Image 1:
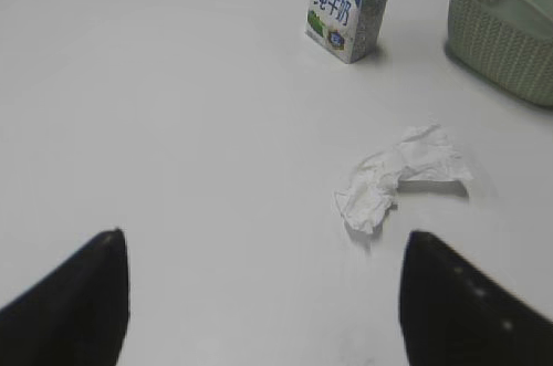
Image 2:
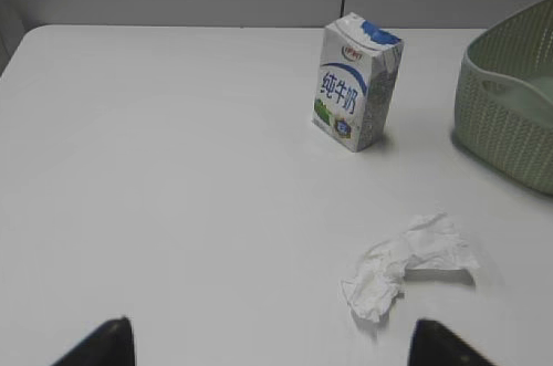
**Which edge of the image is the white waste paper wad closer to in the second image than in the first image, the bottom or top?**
bottom

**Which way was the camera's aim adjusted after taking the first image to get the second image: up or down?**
up

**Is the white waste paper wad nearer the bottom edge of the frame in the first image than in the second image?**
no

